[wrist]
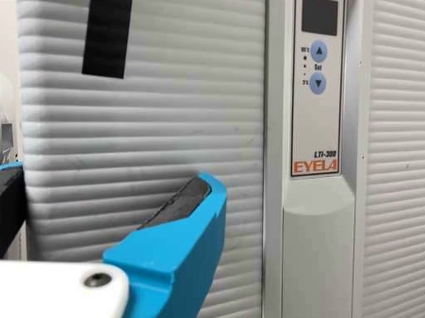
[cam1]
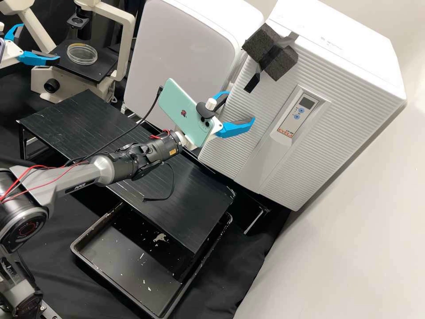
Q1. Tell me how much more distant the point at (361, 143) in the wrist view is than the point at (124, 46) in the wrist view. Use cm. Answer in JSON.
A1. {"estimate_cm": 5.5}

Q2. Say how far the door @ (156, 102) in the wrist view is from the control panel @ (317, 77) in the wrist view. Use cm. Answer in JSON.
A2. {"estimate_cm": 8.5}

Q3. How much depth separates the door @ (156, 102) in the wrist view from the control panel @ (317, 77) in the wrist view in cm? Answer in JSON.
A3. {"estimate_cm": 3.7}

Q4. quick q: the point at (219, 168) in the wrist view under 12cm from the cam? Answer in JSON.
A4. {"estimate": false}

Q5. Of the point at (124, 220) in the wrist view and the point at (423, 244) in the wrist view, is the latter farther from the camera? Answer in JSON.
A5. {"estimate": true}

